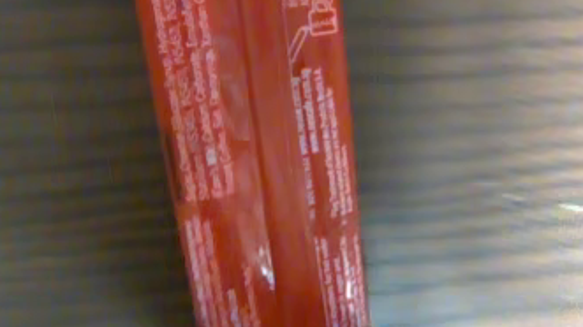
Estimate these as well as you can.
sensor-to-spot at pixel (367, 211) distance = 9.9 centimetres
estimated depth of the spot at pixel (321, 115) = 8.2 centimetres
depth of the spot at pixel (157, 259) = 9.4 centimetres
the spot at pixel (236, 187) observed depth = 8.1 centimetres
